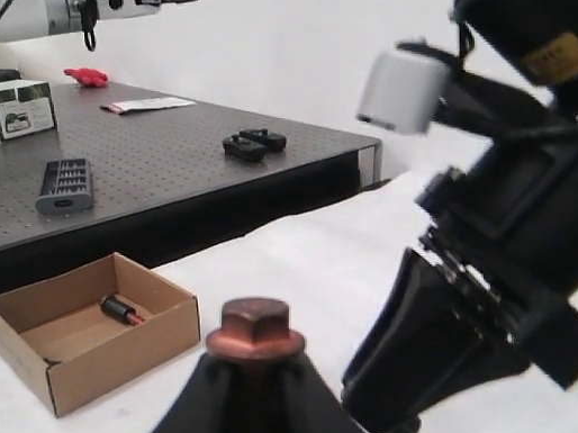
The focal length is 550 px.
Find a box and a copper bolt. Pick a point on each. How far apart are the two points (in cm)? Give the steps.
Box: pixel (59, 336), depth ≈ 53.4 cm
Copper bolt: pixel (255, 339), depth ≈ 10.1 cm
Gap in the image plane ≈ 19.8 cm
Depth gap = 53.4 − 10.1 = 43.3 cm
Distance = √(gap in the image plane² + depth gap²) = √(19.8² + 43.3²) = 47.6 cm
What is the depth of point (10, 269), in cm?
61.5
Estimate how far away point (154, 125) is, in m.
1.14
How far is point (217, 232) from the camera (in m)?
0.79
